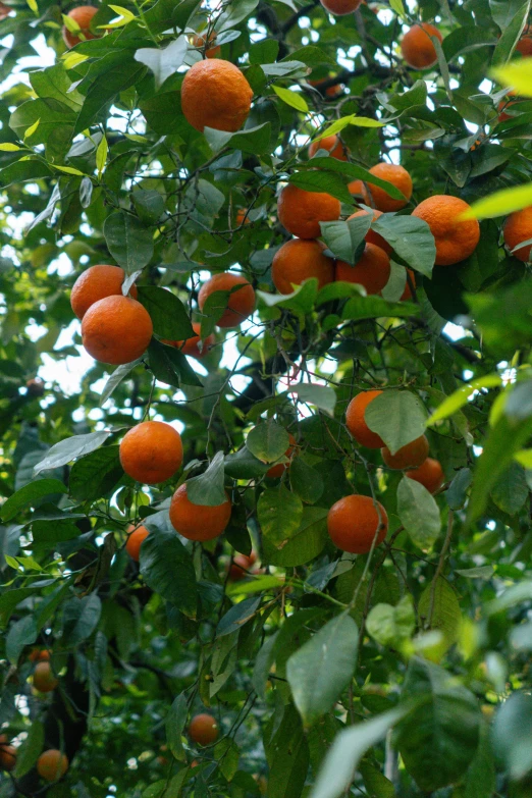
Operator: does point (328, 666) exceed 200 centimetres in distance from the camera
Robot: no
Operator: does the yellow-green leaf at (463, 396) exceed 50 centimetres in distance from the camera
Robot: yes
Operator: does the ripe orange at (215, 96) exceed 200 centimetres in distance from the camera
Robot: no
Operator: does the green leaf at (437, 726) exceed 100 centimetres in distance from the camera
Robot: no
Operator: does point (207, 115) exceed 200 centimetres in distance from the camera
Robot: no
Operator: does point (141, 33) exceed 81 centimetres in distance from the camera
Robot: yes
